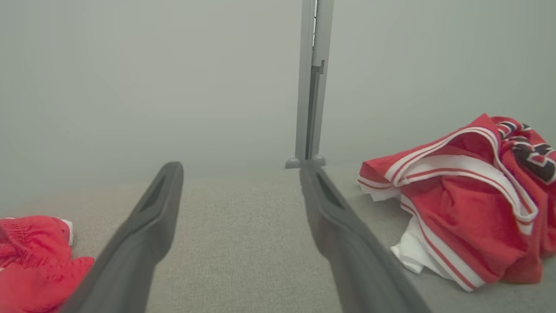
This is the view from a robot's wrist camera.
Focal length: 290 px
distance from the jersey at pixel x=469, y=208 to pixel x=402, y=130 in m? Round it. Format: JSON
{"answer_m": 0.62}

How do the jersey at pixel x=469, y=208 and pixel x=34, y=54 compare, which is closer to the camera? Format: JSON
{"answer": "jersey at pixel x=469, y=208"}

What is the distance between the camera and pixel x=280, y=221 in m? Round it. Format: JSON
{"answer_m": 0.35}

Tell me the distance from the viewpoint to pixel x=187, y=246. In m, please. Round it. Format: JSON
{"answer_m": 0.31}

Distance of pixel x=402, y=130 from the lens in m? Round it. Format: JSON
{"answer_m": 0.85}

